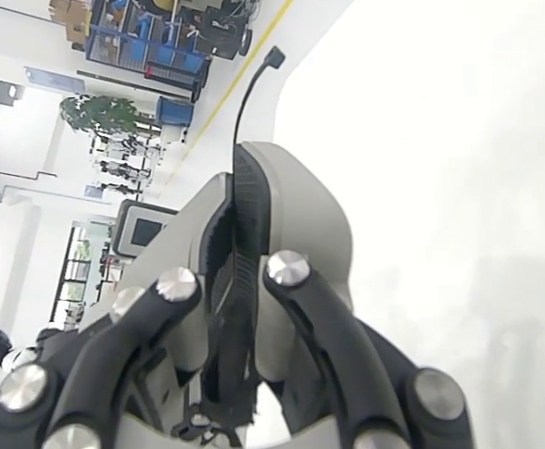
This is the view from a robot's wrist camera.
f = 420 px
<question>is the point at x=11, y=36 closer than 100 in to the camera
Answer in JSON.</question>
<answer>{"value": false}</answer>
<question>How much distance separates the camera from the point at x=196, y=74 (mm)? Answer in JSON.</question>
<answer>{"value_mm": 5123}</answer>
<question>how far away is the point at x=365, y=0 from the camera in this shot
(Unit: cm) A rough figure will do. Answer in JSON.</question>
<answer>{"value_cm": 45}</answer>
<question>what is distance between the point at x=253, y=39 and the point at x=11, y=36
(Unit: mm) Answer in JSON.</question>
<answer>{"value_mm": 3286}</answer>
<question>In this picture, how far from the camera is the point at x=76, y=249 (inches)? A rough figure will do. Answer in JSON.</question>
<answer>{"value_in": 248}</answer>
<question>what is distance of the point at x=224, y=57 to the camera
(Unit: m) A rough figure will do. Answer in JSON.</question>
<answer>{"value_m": 3.99}</answer>
